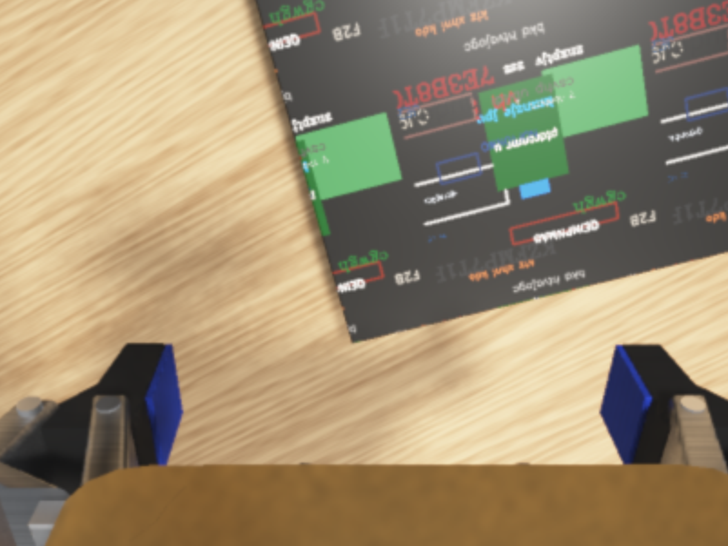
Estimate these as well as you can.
(1) depth from camera for the box at column 550, row 75
[millimetres]
Solution: ~265 mm
(2) depth from camera for pixel column 271, row 240
[millimetres]
Solution: ~307 mm
(3) depth from camera for pixel column 487, row 40
[millimetres]
Solution: ~262 mm
(4) depth from camera for pixel column 621, row 254
[millimetres]
Solution: ~283 mm
(5) depth from camera for pixel column 565, row 421
[millimetres]
Solution: ~330 mm
(6) depth from camera for pixel column 491, row 247
[millimetres]
Solution: ~282 mm
(7) how far away is pixel column 423, row 117 from the camera in this shot
[millimetres]
Solution: ~269 mm
